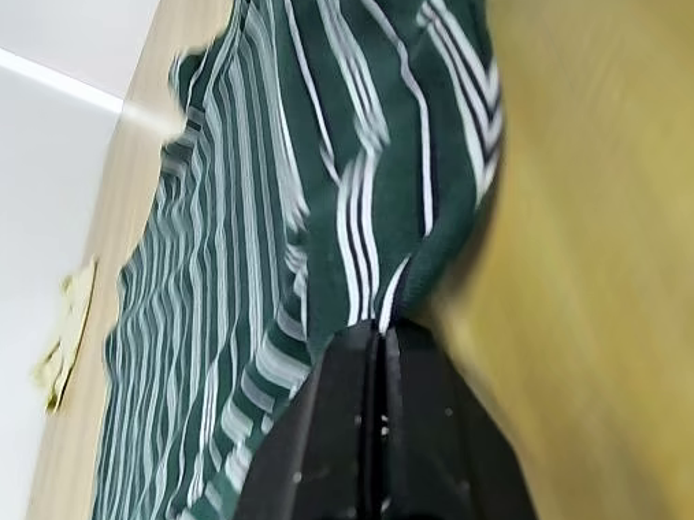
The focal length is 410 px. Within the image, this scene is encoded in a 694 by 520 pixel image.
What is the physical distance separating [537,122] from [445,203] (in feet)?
0.10

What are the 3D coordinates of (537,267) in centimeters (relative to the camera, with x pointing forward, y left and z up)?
(9.2, -4.3, -0.2)

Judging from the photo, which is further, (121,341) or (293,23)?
(121,341)

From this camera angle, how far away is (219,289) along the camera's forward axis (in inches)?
8.64

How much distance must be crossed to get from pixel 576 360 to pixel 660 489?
0.03 m

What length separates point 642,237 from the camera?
0.08 m

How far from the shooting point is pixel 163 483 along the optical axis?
226 mm

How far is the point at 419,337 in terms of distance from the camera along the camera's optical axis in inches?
3.31

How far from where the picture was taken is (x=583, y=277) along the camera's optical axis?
0.275 ft

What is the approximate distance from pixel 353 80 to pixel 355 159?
3.2 cm

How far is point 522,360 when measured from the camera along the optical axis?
3.50 inches

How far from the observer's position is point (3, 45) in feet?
2.80

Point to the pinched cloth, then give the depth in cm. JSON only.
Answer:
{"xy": [399, 286], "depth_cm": 10.3}

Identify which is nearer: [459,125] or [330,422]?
[330,422]

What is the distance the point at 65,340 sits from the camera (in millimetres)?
633

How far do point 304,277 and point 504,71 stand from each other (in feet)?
0.28

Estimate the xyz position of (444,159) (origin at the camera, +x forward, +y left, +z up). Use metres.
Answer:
(0.112, -0.026, 0.027)

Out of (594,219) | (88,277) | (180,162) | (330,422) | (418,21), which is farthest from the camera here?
(88,277)
